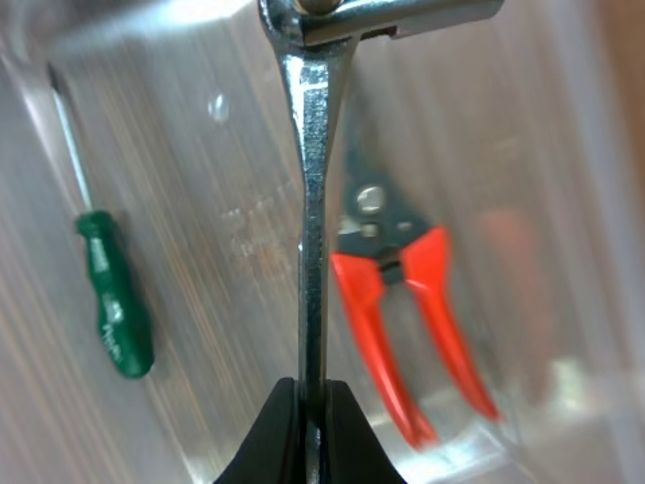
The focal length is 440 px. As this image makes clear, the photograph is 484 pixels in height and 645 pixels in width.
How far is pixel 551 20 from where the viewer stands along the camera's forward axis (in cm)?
19.3

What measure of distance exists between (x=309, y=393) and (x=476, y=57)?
175 mm

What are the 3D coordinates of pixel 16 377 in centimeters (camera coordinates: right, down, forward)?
(-14.5, 6.4, 20.2)

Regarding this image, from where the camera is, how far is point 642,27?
0.196 meters

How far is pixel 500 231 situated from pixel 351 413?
0.155 m

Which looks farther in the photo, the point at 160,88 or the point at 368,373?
the point at 368,373

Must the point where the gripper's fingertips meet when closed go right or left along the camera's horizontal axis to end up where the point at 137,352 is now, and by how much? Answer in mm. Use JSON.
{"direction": "left", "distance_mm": 77}

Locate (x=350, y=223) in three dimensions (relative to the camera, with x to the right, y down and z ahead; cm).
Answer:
(1.2, -0.8, 18.8)

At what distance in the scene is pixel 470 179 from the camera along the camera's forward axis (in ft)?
0.657

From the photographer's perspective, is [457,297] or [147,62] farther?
[457,297]

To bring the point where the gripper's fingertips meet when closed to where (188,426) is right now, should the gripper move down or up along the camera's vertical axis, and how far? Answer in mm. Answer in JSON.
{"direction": "down", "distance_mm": 55}

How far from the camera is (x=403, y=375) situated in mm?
212

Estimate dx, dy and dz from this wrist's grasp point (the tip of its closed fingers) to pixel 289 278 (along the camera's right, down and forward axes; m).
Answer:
(-0.013, -0.017, 0.107)

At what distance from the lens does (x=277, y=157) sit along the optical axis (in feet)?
0.637

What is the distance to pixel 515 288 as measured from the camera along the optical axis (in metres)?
0.209

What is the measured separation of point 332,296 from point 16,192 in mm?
149

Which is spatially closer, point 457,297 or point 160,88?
point 160,88

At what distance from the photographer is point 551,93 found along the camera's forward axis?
197 millimetres

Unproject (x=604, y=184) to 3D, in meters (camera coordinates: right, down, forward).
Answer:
(0.131, -0.027, 0.204)

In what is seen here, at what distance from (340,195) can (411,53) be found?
70 mm

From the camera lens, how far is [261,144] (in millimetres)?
193

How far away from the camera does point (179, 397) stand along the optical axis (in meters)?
0.208

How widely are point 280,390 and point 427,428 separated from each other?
0.506 ft

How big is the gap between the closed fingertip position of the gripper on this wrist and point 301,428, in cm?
1.4

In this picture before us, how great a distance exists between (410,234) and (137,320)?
123 mm
